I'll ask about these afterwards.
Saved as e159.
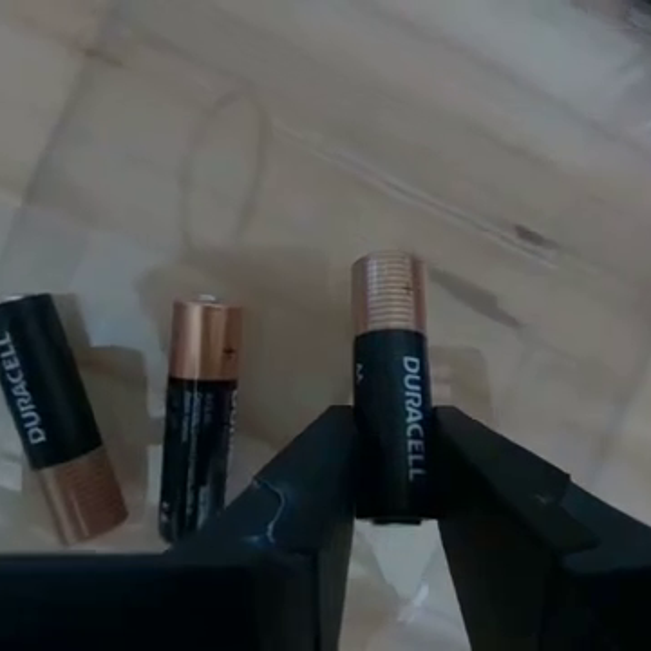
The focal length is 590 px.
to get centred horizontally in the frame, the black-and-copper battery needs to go right.
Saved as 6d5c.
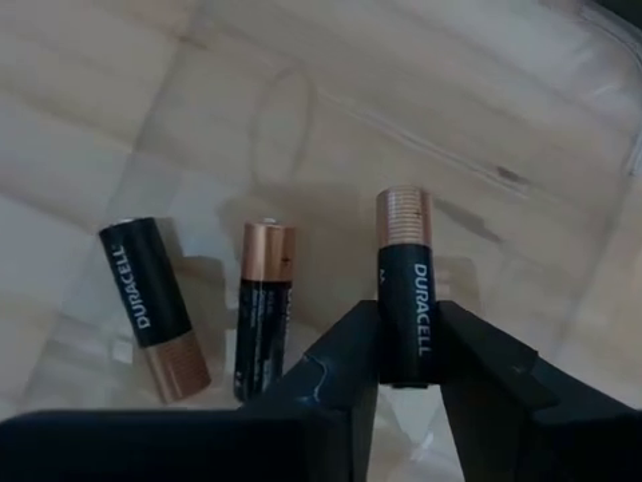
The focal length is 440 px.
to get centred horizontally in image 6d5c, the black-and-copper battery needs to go right.
